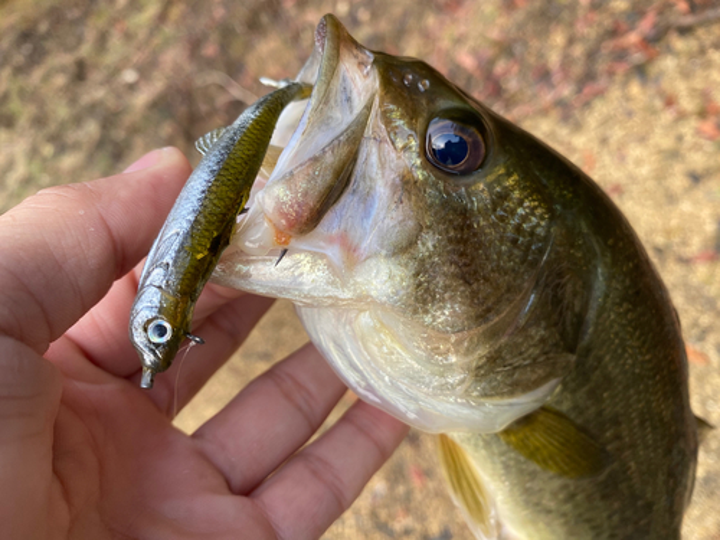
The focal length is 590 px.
1. What depth does the camera see the minnow lure at?
(A) 0.152 meters
(B) 0.082 meters
A
2. What depth does the camera see the spot at pixel (414, 323) at?
(A) 0.392 meters
(B) 0.187 meters
(C) 0.821 meters
(D) 1.720 meters
B
3. What depth does the camera see the spot at pixel (614, 241) at?
(A) 0.647 meters
(B) 0.366 meters
(C) 0.207 meters
C
4. What depth does the camera see the spot at pixel (494, 236) at?
(A) 0.326 meters
(B) 0.183 meters
(C) 0.581 meters
B
5. What depth does the camera see the spot at pixel (513, 380) at?
(A) 0.022 meters
(B) 0.046 meters
(C) 0.206 meters
(D) 0.097 meters
C
6. distance from the spot at pixel (614, 241) to the minnow lure @ (202, 229)?
(A) 0.087 meters
(B) 0.142 meters
B
